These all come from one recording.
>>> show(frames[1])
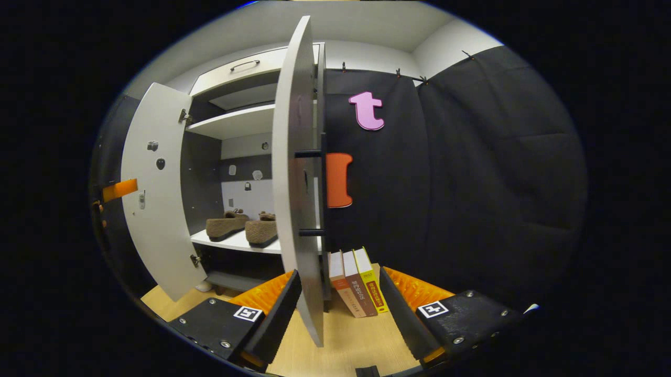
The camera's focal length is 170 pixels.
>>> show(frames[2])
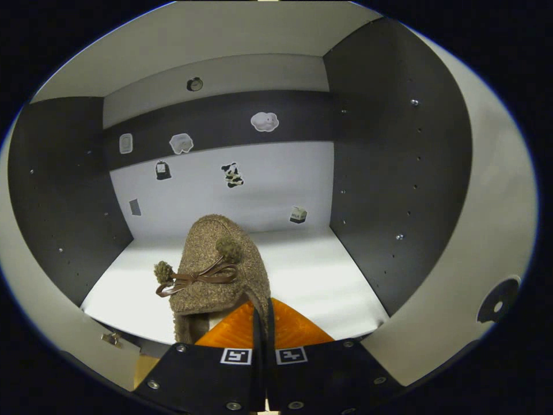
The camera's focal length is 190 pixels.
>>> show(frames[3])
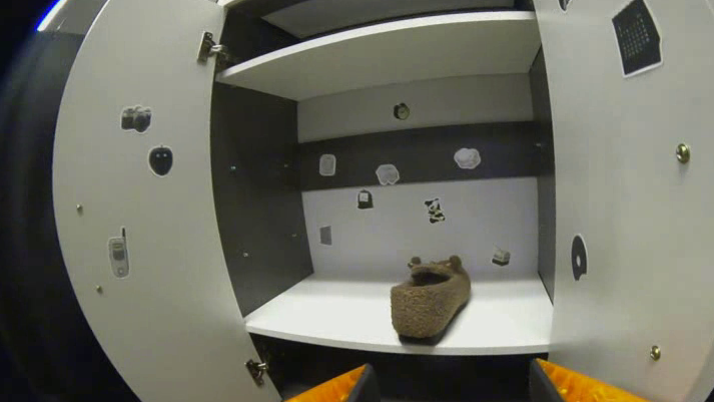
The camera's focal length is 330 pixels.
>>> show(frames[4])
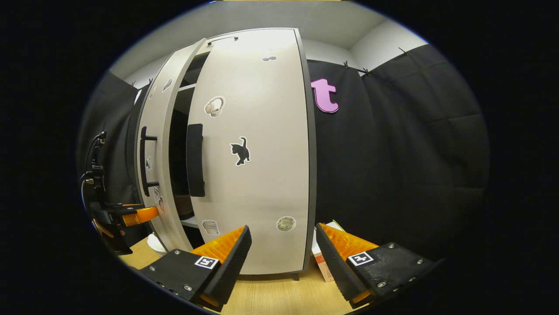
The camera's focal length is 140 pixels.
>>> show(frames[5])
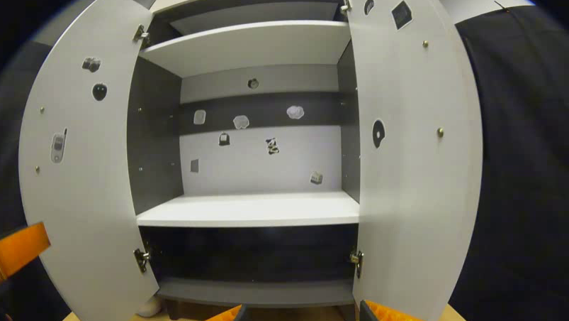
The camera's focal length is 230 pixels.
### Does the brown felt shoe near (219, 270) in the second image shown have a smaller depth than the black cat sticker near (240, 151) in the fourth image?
Yes

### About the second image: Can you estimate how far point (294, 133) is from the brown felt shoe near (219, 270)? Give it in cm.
Approx. 30.2 cm

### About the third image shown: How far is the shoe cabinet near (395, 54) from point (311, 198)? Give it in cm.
Approx. 41.0 cm

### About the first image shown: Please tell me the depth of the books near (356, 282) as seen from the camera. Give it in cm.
Approx. 43.0 cm

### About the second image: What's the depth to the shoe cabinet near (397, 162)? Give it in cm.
Approx. 17.1 cm

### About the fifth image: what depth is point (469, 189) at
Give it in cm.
Approx. 13.0 cm

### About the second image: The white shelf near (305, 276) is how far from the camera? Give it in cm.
Approx. 28.3 cm

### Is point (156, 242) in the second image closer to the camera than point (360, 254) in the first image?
Yes

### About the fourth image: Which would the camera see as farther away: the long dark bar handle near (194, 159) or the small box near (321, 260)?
The small box

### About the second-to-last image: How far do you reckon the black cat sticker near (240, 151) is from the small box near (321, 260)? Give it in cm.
Approx. 40.2 cm

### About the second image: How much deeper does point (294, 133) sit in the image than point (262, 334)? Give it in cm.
Approx. 24.4 cm

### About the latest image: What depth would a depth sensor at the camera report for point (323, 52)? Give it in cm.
Approx. 58.3 cm

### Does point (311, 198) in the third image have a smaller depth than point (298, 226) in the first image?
No

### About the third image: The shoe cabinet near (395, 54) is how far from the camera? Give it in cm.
Approx. 46.7 cm

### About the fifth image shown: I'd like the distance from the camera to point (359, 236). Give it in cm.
Approx. 39.2 cm

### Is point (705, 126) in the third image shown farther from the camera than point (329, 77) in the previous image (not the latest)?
No

